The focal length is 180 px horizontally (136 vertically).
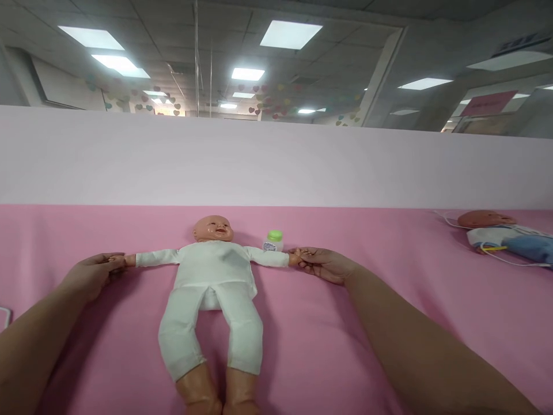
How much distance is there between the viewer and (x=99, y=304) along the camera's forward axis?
0.935 feet

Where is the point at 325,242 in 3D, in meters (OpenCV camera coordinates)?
(0.150, 0.156, 0.678)

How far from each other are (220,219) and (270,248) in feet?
0.582

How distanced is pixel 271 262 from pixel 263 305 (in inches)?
4.74

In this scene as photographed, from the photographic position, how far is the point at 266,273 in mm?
469

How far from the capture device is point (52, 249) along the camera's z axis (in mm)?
392

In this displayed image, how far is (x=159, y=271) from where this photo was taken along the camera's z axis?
1.289 ft

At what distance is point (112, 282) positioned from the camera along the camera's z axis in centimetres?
32.6

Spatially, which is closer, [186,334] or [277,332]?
[186,334]

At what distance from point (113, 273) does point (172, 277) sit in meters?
0.134

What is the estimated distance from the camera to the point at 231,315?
28.7 cm

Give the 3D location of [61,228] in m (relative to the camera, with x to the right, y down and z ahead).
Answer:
(-0.725, 0.097, 0.461)

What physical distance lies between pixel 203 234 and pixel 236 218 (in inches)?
10.58

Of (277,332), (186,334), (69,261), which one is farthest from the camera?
(69,261)

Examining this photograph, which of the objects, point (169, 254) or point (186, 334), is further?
point (169, 254)

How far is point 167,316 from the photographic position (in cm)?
27.3

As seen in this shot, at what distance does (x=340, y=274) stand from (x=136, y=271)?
0.471 metres

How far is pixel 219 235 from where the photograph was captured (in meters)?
0.464

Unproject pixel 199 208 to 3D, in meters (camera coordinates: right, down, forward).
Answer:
(-0.329, 0.005, 0.731)

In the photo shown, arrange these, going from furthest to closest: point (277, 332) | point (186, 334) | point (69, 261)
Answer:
point (69, 261)
point (277, 332)
point (186, 334)

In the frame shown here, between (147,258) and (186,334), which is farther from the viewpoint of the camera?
(147,258)

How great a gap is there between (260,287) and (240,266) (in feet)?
0.267

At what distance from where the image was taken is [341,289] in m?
0.472
